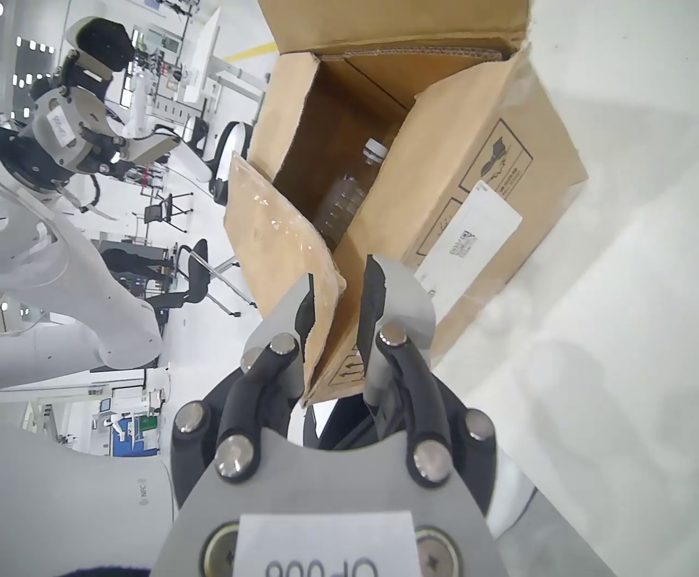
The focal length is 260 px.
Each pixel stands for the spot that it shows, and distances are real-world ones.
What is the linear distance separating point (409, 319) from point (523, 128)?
0.12 meters

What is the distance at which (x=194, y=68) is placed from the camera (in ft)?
6.13

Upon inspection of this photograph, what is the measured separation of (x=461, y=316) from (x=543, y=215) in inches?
4.04

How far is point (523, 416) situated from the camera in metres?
0.22

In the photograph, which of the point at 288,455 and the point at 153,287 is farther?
the point at 153,287

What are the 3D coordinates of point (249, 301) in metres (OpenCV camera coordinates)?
(-0.688, 0.179, 2.029)

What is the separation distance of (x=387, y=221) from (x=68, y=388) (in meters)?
7.13

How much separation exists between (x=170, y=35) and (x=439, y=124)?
7786 mm

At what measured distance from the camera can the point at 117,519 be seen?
11.56 inches

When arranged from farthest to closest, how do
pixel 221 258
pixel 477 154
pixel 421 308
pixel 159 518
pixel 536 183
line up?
1. pixel 221 258
2. pixel 159 518
3. pixel 536 183
4. pixel 477 154
5. pixel 421 308

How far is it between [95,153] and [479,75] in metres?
0.31

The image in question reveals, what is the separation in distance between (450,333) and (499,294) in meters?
0.06

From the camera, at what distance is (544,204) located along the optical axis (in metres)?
0.17

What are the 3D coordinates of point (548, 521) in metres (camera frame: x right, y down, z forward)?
(0.176, 0.202, 0.191)

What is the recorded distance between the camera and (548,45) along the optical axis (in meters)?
0.21

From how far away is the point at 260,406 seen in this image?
0.222ft

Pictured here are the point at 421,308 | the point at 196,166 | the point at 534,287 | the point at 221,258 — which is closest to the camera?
the point at 421,308

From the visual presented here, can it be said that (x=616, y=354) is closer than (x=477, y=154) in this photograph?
No

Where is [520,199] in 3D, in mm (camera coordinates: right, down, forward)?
(115, -50, 158)

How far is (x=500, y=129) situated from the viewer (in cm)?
11.9

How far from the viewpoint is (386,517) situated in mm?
48

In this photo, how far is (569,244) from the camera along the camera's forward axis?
0.653 ft

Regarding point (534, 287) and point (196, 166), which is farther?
point (196, 166)
